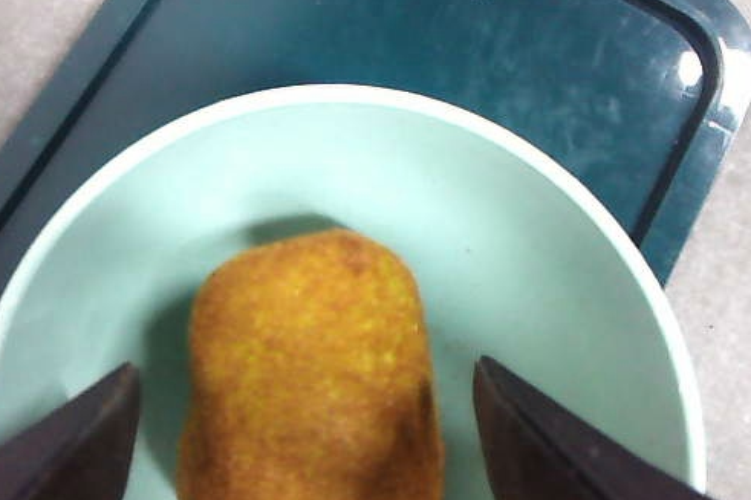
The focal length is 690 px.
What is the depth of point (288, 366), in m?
0.13
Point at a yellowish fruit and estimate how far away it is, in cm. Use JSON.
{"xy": [314, 419], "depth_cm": 12.6}
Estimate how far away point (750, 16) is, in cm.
19.6
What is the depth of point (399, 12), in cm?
19.2
